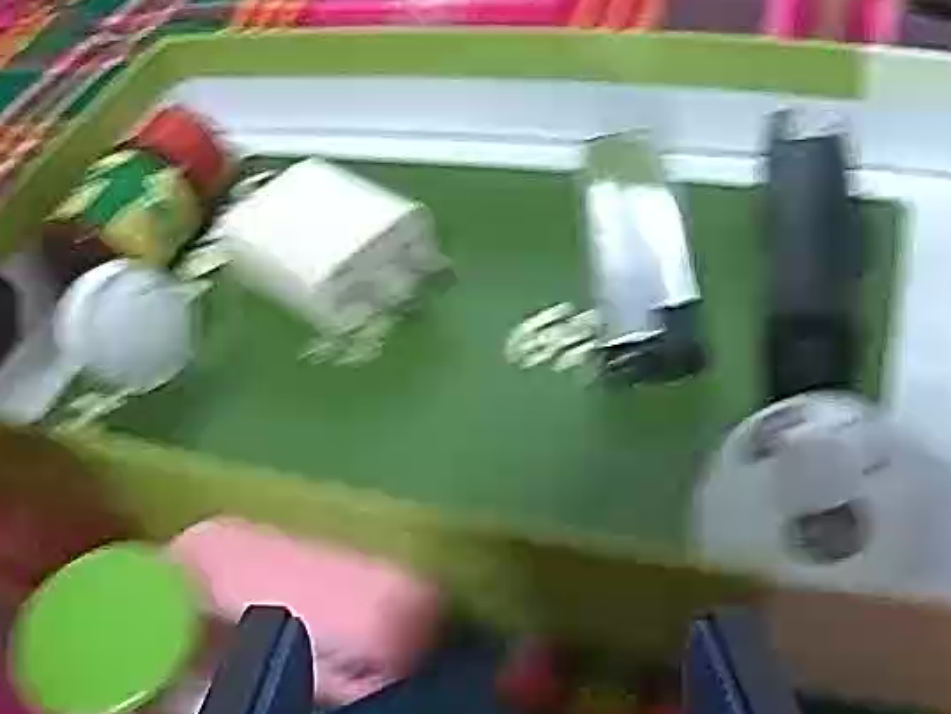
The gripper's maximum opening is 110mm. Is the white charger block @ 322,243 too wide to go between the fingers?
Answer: no
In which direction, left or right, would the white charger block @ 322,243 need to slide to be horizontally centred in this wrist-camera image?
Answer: right
